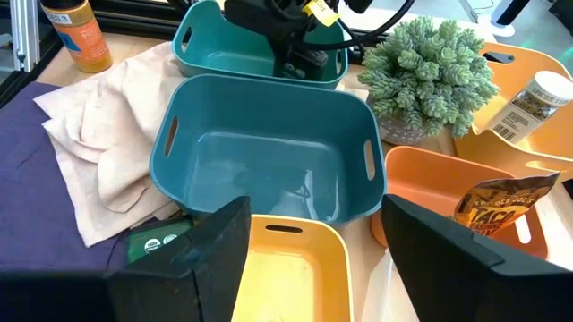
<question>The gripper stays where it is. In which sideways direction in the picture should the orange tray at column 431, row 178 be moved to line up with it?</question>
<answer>left</answer>
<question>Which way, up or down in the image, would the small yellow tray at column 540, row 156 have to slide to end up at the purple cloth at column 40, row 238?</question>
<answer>down</answer>
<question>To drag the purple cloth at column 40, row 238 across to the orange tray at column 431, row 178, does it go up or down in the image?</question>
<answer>up</answer>
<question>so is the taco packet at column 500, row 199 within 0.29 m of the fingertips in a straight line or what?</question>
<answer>yes</answer>
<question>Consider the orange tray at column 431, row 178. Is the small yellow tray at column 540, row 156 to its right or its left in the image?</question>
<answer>right</answer>
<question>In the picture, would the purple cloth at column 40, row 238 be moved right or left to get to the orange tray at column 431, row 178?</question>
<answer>right</answer>
